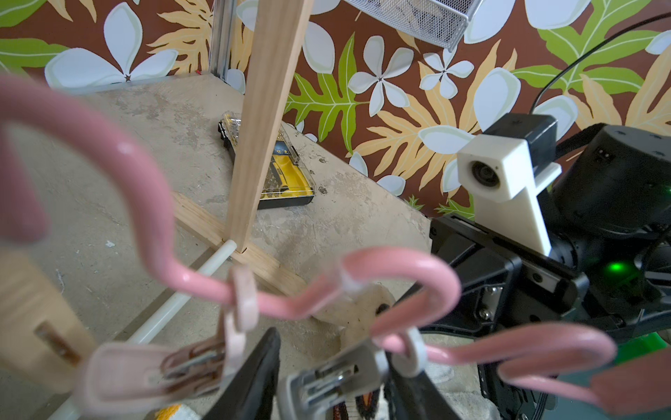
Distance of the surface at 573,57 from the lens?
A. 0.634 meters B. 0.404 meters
B
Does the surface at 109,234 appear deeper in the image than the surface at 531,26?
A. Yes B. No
B
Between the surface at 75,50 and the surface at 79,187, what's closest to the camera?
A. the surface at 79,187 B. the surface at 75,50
A
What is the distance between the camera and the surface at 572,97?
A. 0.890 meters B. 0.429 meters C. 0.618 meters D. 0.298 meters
B
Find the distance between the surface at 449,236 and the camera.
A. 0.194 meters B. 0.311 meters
A
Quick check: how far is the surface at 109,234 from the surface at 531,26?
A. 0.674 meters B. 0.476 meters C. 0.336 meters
A
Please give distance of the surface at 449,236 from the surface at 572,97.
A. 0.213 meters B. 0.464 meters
B
